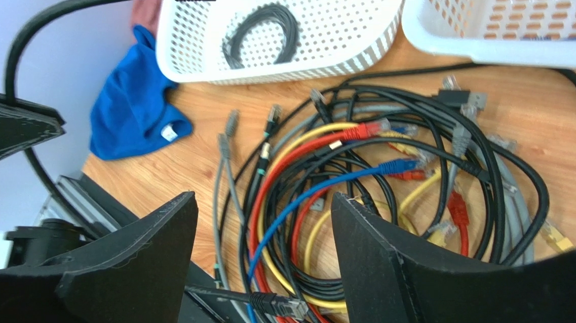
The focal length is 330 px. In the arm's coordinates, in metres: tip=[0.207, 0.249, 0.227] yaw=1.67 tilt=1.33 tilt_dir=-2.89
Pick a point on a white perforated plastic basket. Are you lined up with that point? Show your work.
White perforated plastic basket: pixel (478, 21)
Where the gripper would land if lowered straight down: (380, 256)
Error right in the picture ≈ 0.132 m
Error up in the picture ≈ 0.217 m
Picture right, in the arm's axes = (cos(yaw), sin(yaw)) = (cos(1.67), sin(1.67)) = (-0.099, 0.995)
Picture up, in the arm's axes = (-sin(yaw), cos(yaw)) = (-0.995, -0.099)
Move = error right × picture right + error up × picture up = 0.132 × (-0.099, 0.995) + 0.217 × (-0.995, -0.099) = (-0.229, 0.110) m
Goal = tip + move = (0.207, 0.249) + (-0.229, 0.110) = (-0.022, 0.359) m
Distance to move = √((-0.229)² + 0.110²) = 0.254 m
Lined up (within 0.02 m)? 0.254 ≥ 0.02, so no
